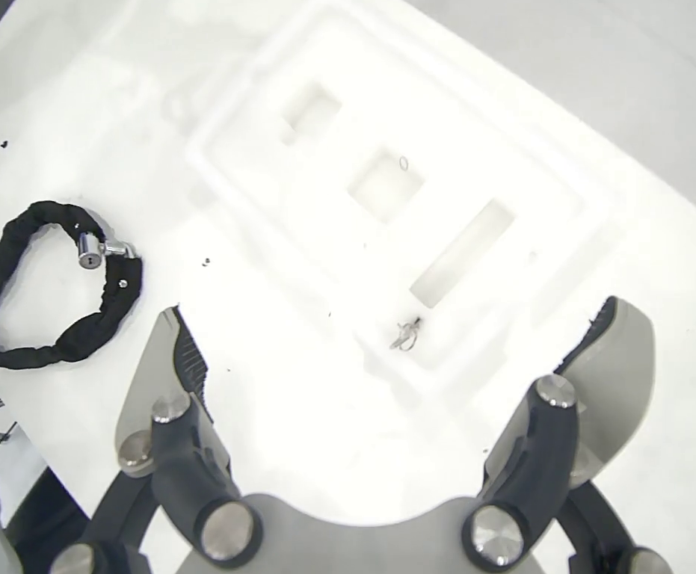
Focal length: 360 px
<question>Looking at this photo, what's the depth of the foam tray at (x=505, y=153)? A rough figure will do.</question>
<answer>About 266 millimetres from the camera.</answer>
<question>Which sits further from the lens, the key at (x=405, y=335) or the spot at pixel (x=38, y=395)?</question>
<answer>The spot at pixel (x=38, y=395) is the more distant one.</answer>
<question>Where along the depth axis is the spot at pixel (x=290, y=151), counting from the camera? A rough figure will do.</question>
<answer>306 millimetres or so.</answer>
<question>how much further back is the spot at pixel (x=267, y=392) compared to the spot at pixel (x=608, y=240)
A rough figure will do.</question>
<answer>Depth difference is 70 millimetres.</answer>
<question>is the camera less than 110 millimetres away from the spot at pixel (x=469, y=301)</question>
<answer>No.</answer>
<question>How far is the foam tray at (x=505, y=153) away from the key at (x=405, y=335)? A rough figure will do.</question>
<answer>Roughly 162 millimetres in a straight line.</answer>
